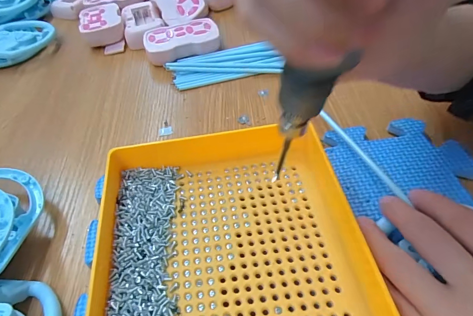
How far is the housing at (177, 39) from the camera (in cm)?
38.5
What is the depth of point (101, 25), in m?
0.42
